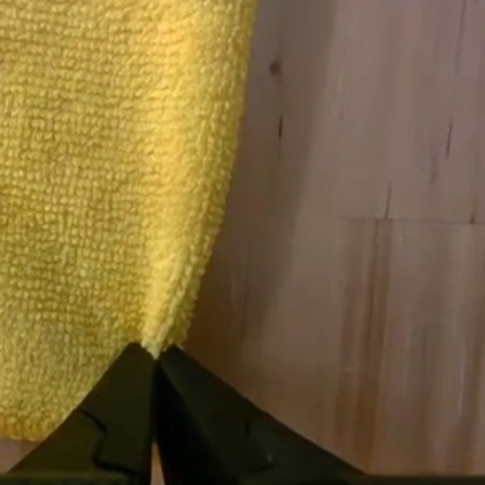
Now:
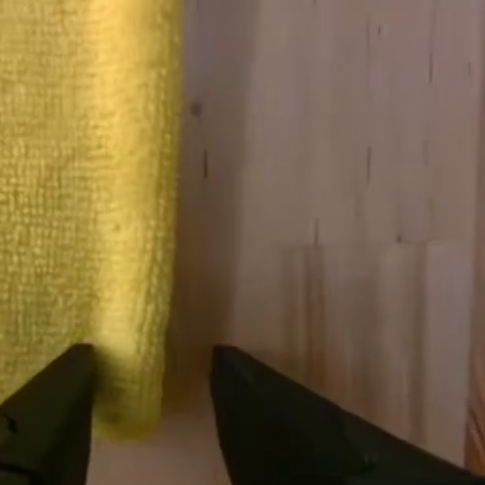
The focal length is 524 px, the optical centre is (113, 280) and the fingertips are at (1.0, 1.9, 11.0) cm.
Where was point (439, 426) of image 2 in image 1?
out of view
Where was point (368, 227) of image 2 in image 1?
[441, 205]
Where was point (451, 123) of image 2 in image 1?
out of view
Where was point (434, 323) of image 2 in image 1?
out of view
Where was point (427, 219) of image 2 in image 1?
out of view
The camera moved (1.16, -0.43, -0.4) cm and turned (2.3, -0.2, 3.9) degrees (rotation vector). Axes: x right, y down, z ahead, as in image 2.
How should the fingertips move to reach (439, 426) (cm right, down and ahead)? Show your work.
Same point in image 1: out of view, so can't triangulate
Depth ≈ 10.9 cm
Right of the camera = (x - centre x) * depth / focal length = (439 - 113) * 10.9 / 524 = 6.8 cm
Down from the camera = (y - centre y) * depth / focal length = (426 - 280) * 10.9 / 524 = 3.0 cm
Offset = (right, down, depth) - fingertips = (6.8, 3.0, 10.9) - (1.0, 1.9, 11.0) = (5.8, 1.1, -0.1) cm
Would closing now pinch that exact spot? no
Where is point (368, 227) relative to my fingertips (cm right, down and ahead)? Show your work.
Same point in image 1: (441, 205)
Lens distortion: small
With the camera's turn undone = (441, 205) rotated by (-2.3, 0.2, -3.9) degrees = (437, 204)
Disparity in x = 437 - 368 = 69 px
Pixels from centre = 437 - 113 = 324 px
Depth = (focal length * move right - pixels from centre * move ahead) / disparity = (524 * 1.16 - 324 * (-0.4)) / 69 = (607.84 - (-129.6)) / 69 = 737.44 / 69 = 10.7 cm
Right of the camera = (x - centre x) * depth / focal length = (368 - 113) * 10.7 / 524 = 5.2 cm
Down from the camera = (y - centre y) * depth / focal length = (227 - 280) * 10.7 / 524 = -1.1 cm
Offset = (right, down, depth) - fingertips = (5.2, -1.1, 10.7) - (1.0, 1.9, 11.0) = (4.2, -3.0, -0.3) cm
Would closing now pinch that exact spot? no
